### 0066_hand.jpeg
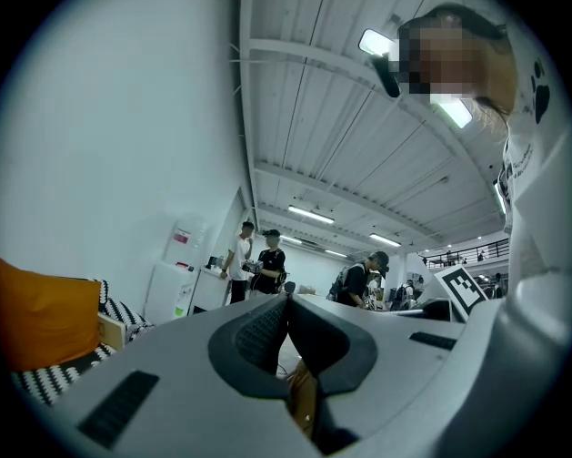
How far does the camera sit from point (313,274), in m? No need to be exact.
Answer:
4.7
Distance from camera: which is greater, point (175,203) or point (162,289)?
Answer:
point (175,203)
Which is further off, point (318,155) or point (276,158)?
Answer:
point (276,158)
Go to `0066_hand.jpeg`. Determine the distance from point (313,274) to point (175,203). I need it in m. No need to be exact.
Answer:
4.5
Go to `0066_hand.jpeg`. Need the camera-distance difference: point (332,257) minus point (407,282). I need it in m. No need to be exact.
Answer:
1.7
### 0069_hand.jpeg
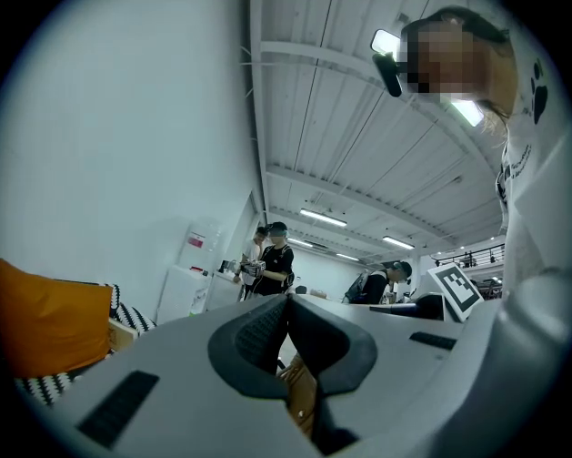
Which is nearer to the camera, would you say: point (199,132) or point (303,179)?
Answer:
point (199,132)
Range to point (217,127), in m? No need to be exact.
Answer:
1.0
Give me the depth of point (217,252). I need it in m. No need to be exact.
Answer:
1.9
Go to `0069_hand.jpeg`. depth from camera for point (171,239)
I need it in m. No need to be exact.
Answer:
0.9
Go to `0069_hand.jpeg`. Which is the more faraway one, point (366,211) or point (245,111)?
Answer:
point (366,211)
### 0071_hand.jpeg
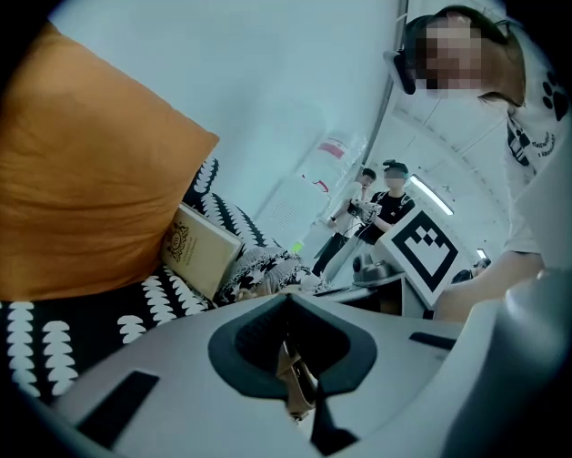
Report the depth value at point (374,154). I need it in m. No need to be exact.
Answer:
2.5
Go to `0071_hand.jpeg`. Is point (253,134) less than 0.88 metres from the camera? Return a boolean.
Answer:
True
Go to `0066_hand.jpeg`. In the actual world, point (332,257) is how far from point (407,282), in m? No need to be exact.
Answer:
2.6
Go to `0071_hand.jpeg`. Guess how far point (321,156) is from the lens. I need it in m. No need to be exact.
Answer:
0.8
